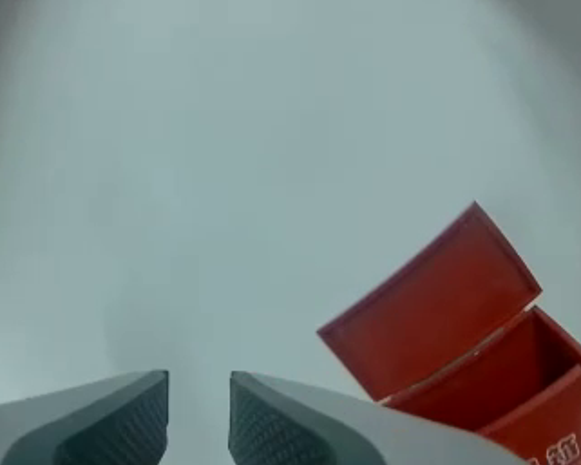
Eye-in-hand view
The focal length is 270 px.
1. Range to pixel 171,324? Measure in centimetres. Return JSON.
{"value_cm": 53.5}
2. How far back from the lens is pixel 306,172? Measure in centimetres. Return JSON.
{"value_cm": 47.4}
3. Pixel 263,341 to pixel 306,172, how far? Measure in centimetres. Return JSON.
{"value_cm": 32.7}
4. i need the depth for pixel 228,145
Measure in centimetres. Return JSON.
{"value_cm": 48.1}
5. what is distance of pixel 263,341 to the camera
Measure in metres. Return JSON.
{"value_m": 0.519}
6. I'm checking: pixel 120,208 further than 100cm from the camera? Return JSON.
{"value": false}
